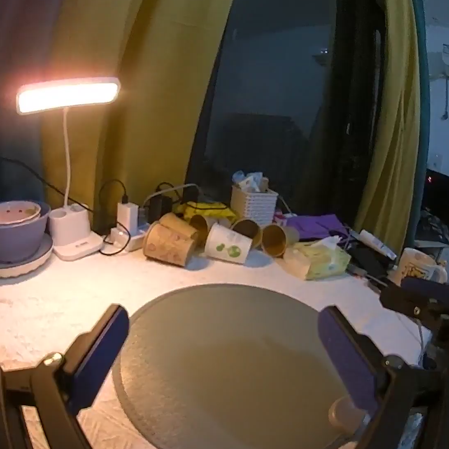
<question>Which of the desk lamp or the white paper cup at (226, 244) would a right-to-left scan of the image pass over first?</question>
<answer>The white paper cup</answer>
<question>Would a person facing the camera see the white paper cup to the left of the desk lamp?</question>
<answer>Yes</answer>
